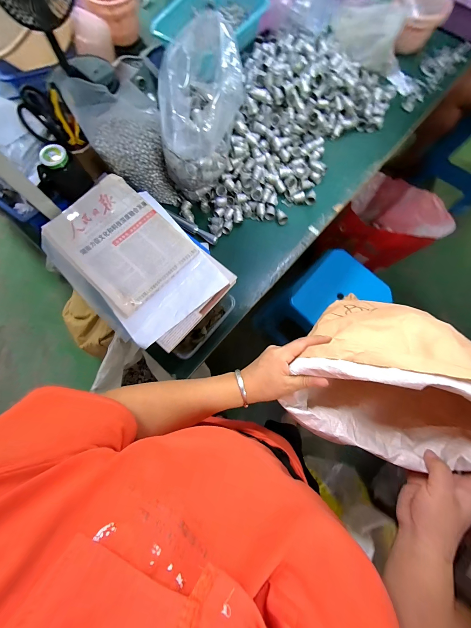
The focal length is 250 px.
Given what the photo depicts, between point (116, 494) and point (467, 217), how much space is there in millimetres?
2001

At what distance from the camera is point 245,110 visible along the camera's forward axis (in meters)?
0.58

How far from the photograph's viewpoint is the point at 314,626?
155 mm

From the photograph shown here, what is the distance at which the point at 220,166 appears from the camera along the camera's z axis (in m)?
0.55

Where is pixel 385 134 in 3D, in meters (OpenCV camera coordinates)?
(0.414, -0.498, 0.691)

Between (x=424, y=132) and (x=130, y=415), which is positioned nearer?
(x=130, y=415)

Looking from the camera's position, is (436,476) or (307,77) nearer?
(436,476)

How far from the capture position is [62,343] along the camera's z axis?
1478mm

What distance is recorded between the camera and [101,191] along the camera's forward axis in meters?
0.54

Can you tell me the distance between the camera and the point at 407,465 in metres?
0.31

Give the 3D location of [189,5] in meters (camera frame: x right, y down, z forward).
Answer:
(-0.117, -0.784, 0.636)

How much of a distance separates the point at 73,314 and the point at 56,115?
28.85 inches

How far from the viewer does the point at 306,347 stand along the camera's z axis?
1.102 feet

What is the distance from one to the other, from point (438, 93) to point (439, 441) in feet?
3.10

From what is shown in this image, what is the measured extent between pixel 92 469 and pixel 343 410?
0.31 meters

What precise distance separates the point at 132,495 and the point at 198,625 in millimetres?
70

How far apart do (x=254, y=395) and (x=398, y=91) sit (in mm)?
946

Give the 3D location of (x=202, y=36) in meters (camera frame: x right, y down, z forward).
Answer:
(-0.061, -0.505, 0.455)

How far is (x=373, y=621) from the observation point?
0.17m

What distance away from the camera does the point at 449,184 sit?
1354 mm

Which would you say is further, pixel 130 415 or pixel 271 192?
pixel 271 192

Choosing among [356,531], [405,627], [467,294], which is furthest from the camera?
[467,294]

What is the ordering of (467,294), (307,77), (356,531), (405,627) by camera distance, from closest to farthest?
(405,627) → (307,77) → (356,531) → (467,294)
